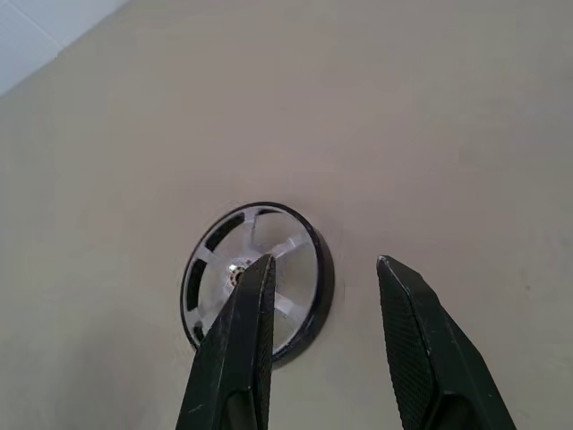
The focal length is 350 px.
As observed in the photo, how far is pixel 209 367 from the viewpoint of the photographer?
63mm

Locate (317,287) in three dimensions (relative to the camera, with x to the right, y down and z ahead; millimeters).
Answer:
(16, 34, 159)

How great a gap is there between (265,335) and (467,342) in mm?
40

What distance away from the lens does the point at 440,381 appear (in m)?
0.061

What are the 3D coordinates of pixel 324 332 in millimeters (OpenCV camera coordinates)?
(18, 53, 151)

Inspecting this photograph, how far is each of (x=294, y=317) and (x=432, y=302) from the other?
99 mm

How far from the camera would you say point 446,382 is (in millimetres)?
61

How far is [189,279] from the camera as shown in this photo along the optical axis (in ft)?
0.632

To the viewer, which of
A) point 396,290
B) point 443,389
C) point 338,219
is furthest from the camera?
point 338,219

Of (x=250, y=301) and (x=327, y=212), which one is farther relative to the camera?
(x=327, y=212)

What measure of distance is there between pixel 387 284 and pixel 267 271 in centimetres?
3.1

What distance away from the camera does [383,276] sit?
0.094 metres

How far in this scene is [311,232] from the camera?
0.168 metres

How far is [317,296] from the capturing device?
15.7 cm

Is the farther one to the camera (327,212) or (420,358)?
(327,212)

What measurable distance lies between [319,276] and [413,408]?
0.095 m

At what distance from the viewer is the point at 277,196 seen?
8.02 inches

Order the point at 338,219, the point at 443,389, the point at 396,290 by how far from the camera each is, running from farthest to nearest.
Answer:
the point at 338,219
the point at 396,290
the point at 443,389

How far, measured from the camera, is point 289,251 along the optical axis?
0.583 feet

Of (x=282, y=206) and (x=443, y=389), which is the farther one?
(x=282, y=206)

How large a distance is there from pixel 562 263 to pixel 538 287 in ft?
0.042

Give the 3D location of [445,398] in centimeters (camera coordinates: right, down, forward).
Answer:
(2.8, 3.2, 6.0)

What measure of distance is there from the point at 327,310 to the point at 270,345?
3.35 inches
